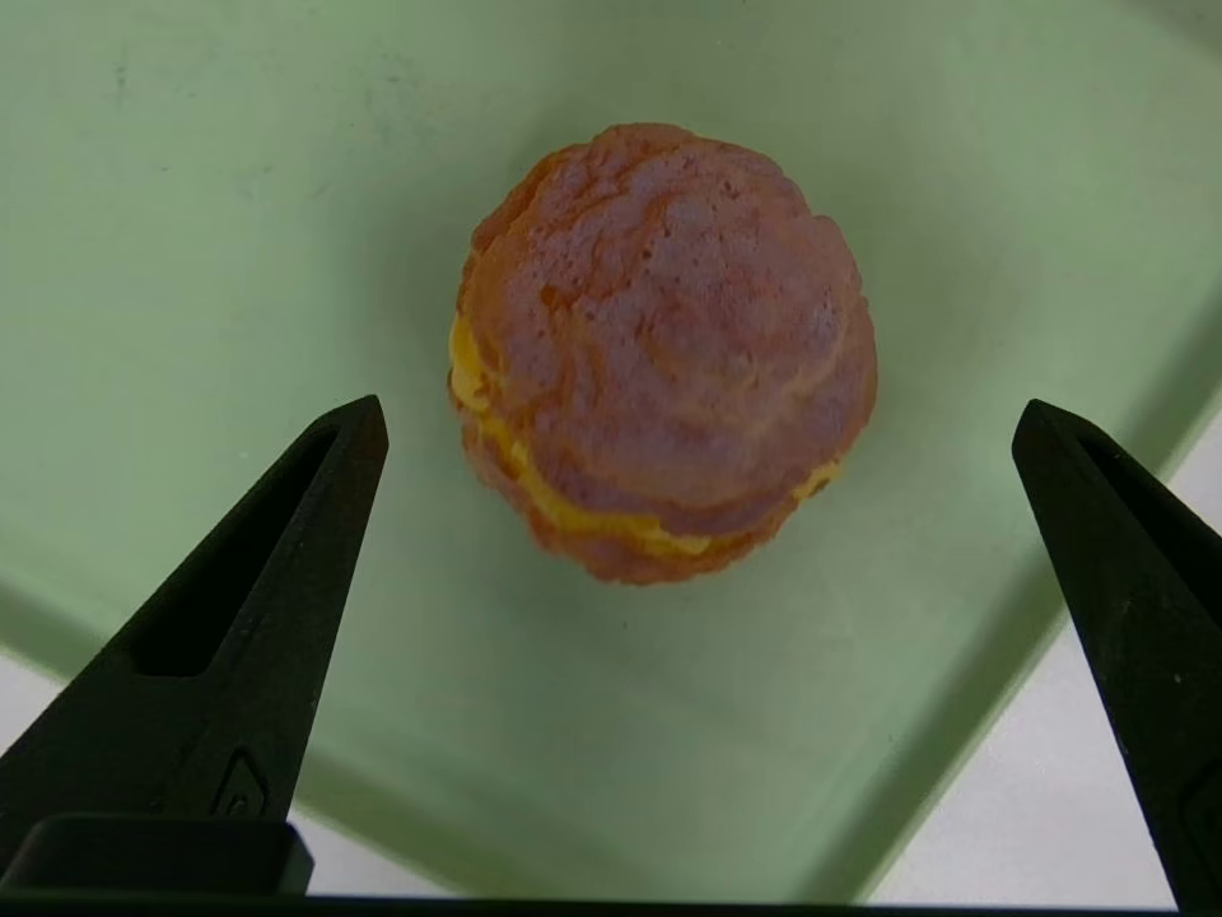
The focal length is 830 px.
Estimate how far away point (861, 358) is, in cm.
12.7
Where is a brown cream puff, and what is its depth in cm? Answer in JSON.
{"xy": [663, 345], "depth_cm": 11.1}
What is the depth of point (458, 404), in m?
0.147
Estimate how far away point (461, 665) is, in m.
0.188
